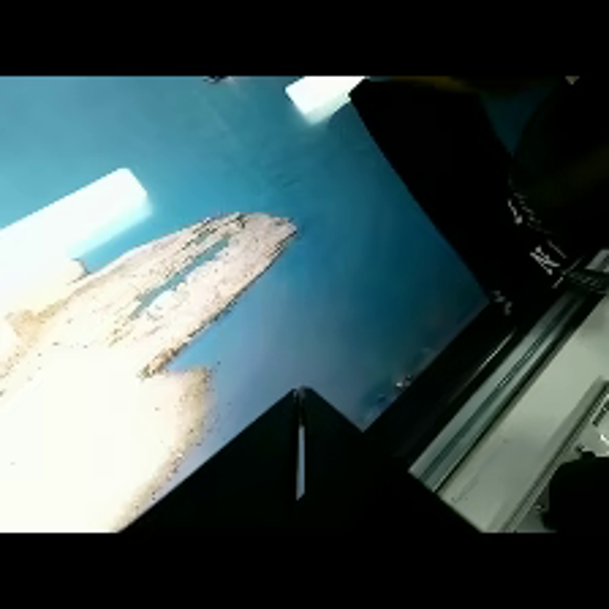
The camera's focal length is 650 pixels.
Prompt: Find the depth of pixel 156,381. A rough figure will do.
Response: 23 inches

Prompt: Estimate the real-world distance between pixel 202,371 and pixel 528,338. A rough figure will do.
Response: 16 inches

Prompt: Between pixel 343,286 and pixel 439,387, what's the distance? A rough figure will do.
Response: 6 inches

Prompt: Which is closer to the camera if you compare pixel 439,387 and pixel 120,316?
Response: pixel 120,316

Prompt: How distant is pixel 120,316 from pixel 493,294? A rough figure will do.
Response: 17 inches

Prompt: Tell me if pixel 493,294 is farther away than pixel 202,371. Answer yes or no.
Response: yes

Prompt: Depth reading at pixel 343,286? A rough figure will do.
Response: 28 inches

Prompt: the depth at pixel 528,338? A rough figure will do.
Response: 31 inches

